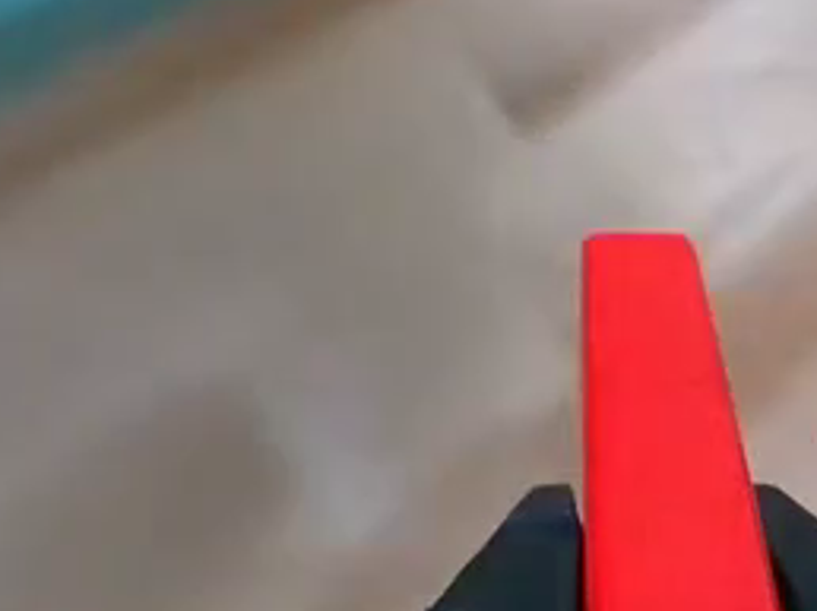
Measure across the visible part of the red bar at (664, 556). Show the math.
Actual size ≈ 1.5 cm
Opposite edges: (585, 557), (769, 555)
Size in pixels = √((769 - 585)² + (557 - 555)²) = 184 px
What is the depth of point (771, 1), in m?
0.29
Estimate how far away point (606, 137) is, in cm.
25.3
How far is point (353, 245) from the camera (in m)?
0.21
